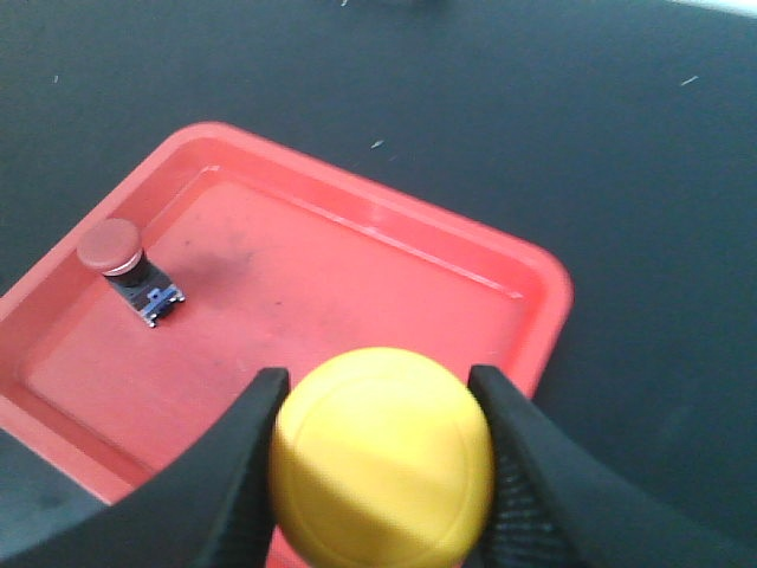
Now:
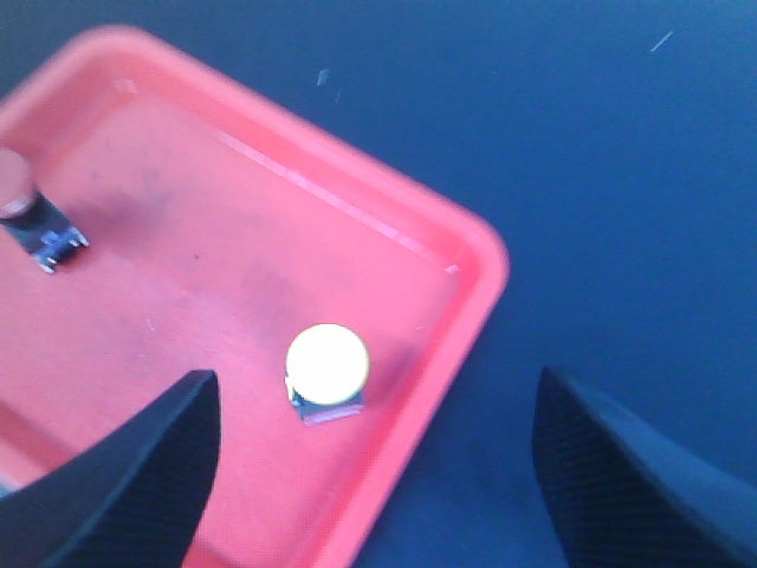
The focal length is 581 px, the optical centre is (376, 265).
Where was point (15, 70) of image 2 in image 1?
[120, 165]
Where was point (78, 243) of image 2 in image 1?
[176, 298]
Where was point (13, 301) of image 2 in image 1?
[123, 353]
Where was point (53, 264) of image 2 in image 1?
[156, 319]
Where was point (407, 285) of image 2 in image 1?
[475, 315]
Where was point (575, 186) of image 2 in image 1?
[630, 212]
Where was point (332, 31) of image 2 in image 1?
[386, 104]
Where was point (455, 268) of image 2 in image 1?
[520, 295]
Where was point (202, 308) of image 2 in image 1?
[286, 348]
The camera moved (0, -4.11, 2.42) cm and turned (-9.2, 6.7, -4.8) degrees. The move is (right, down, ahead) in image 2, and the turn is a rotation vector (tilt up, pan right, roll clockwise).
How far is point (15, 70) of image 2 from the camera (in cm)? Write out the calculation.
In image 1: (120, 165)
Lens distortion: small
With the camera's turn undone = (120, 165) rotated by (9.2, -6.7, 4.8) degrees = (34, 29)
Disparity in y = 29 - 70 = -41 px
Pixels from centre = 29 - 265 = -236 px
Depth = (focal length * move down - pixels from centre * move ahead) / disparity = (581 * (-4.11) - (-236) * 2.42) / (-41) = (-2387.91 - (-571.12)) / (-41) = -1816.79 / (-41) = 44.3 cm
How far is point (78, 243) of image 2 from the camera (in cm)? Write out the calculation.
In image 1: (176, 298)
Lens distortion: small
With the camera's turn undone = (176, 298) rotated by (9.2, -6.7, 4.8) degrees = (97, 183)
Disparity in y = 183 - 243 = -60 px
Pixels from centre = 183 - 265 = -82 px
Depth = (focal length * move down - pixels from centre * move ahead) / disparity = (581 * (-4.11) - (-82) * 2.42) / (-60) = (-2387.91 - (-198.44)) / (-60) = -2189.47 / (-60) = 36.5 cm
